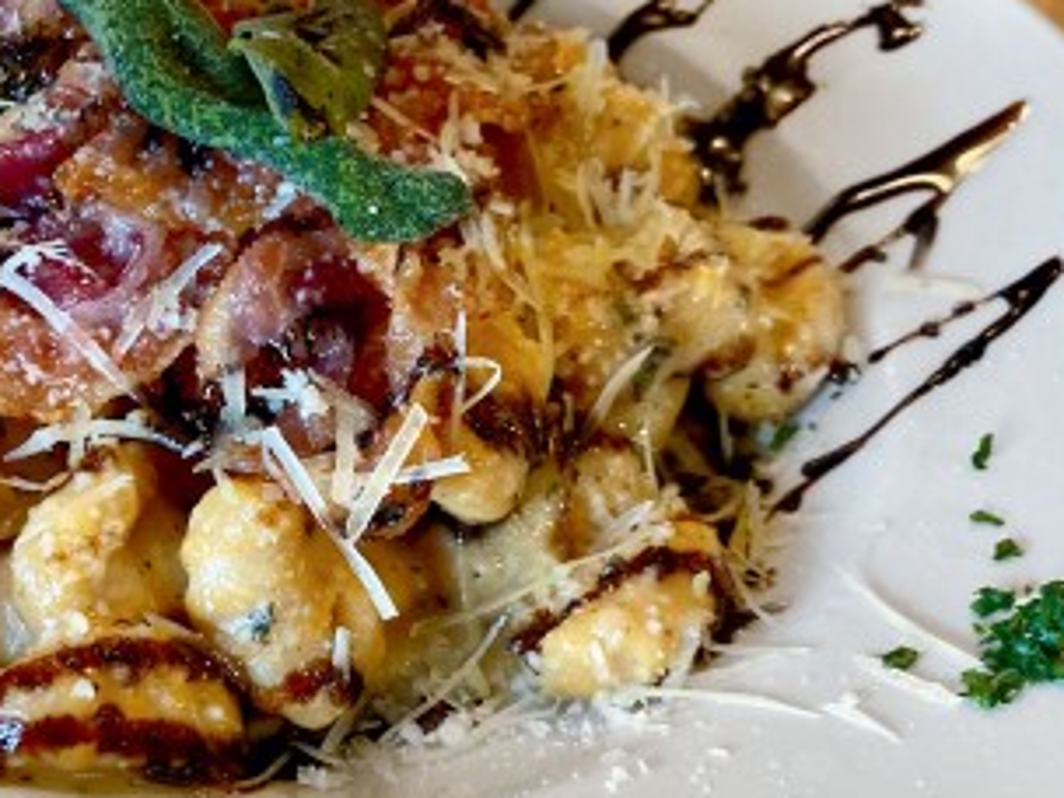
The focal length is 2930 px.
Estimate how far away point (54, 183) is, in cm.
43.9
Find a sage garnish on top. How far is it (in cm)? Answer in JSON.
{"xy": [236, 71], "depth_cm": 42.1}
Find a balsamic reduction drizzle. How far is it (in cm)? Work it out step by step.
Pixel: (943, 372)
Edge pixels: (775, 509), (1058, 257)
Size in pixels = √((1058 - 775)² + (509 - 257)²) = 379 px
True size ≈ 5.8 cm
Depth = focal length × true size / size in pixels = 2930 × 5.8 / 379 = 44.8 cm
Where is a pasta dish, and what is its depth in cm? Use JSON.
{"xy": [201, 358], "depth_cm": 42.1}
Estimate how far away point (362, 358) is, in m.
0.422
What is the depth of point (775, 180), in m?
0.484
